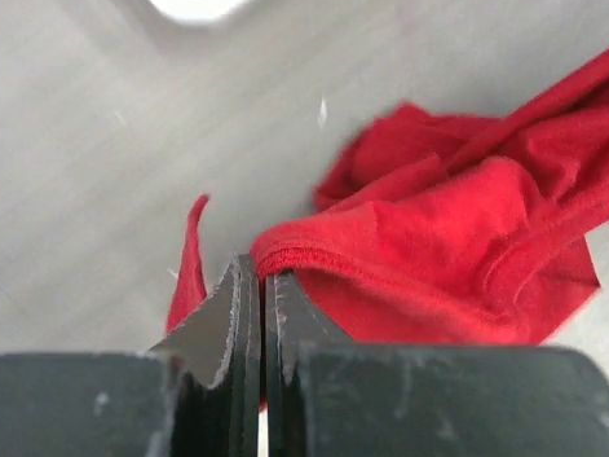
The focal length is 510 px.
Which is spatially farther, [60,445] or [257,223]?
[257,223]

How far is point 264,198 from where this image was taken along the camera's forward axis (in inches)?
17.20

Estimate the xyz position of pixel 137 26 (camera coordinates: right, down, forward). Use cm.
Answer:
(-15.2, -18.3, 44.3)

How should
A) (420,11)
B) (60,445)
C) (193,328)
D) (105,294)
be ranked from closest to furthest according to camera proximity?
(60,445) < (193,328) < (105,294) < (420,11)

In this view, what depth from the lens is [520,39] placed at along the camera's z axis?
1.511 ft

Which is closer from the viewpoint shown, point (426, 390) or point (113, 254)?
point (426, 390)

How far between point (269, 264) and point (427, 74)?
374mm

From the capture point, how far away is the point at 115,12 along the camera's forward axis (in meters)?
0.443

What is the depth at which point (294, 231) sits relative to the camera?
147 mm

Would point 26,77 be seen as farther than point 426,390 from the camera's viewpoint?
Yes

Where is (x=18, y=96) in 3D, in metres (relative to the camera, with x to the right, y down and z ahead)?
(-0.256, -0.118, 0.432)

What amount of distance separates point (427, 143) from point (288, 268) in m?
0.293

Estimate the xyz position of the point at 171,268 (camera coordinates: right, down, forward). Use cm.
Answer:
(-11.3, 3.4, 42.8)

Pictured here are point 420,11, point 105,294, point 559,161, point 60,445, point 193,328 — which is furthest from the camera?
point 420,11

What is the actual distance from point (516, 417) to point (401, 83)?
1.468 feet

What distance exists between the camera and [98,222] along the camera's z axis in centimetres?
42.7

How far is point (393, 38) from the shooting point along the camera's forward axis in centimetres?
45.5

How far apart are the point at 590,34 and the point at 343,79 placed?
0.750 ft

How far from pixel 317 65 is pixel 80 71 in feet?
0.699

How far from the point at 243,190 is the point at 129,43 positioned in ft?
0.561

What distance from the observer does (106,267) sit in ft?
1.393

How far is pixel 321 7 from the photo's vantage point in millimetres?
454

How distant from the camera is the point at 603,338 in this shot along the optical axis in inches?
17.42
